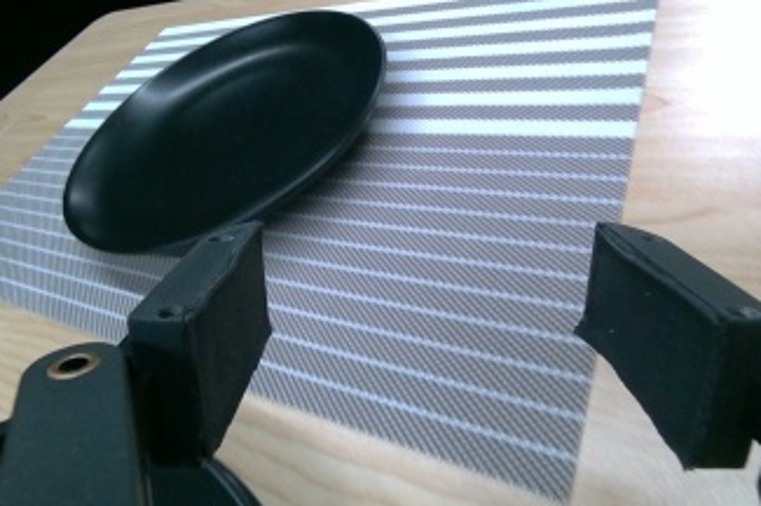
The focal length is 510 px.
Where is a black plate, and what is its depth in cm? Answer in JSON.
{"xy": [223, 137], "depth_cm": 32.9}
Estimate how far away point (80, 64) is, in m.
0.53
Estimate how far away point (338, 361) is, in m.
0.20
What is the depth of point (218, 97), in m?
0.36
